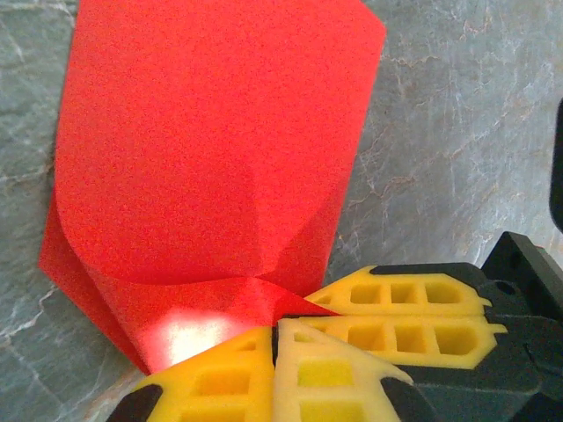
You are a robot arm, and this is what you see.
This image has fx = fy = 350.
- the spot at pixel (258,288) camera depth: 4.4 inches
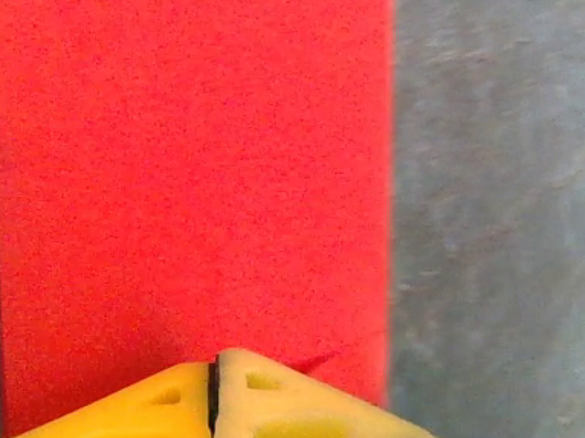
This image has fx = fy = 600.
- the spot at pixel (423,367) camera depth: 6.8 inches
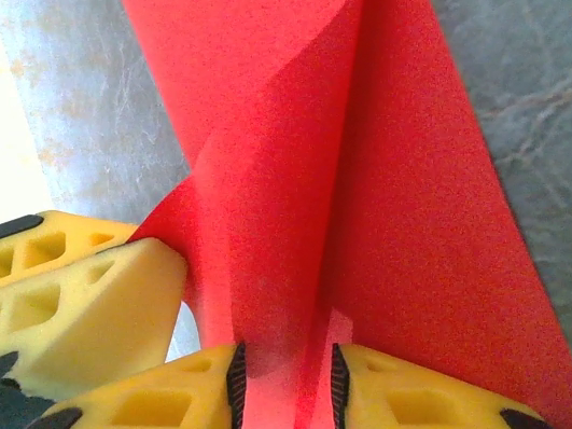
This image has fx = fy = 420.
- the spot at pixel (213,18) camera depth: 4.0 inches
